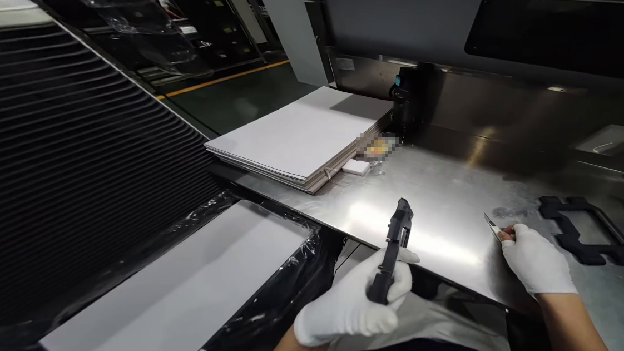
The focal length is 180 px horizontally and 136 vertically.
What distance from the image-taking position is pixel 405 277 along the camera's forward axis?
19.1 cm

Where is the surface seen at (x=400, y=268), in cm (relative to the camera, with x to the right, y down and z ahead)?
(10.3, 15.7, 20.2)

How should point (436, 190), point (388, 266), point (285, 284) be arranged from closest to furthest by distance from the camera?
point (388, 266) → point (436, 190) → point (285, 284)

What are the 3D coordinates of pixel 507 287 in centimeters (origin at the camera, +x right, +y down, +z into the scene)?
(32.2, 26.5, 20.6)

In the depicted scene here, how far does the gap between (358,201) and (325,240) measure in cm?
18.3

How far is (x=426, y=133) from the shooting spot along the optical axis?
568 mm

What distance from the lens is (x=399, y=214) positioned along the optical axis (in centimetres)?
21.8

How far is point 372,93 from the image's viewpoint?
687 mm

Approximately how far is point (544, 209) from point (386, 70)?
70.4 centimetres

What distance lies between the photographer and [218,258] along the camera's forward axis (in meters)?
0.578

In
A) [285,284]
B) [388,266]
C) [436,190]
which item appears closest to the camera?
[388,266]

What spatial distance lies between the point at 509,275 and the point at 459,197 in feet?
0.716

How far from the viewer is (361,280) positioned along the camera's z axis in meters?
0.202

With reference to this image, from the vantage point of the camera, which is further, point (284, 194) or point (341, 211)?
point (284, 194)

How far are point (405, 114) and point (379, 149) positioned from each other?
0.174 metres

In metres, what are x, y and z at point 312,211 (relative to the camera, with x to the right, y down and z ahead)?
(0.002, 0.112, 0.458)

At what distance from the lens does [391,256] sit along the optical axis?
0.209 metres

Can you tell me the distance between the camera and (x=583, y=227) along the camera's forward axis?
183mm

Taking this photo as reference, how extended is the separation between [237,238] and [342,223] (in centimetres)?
33.3

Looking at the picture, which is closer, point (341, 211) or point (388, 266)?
point (388, 266)

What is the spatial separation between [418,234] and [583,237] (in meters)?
0.338

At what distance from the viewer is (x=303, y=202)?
48.2 cm
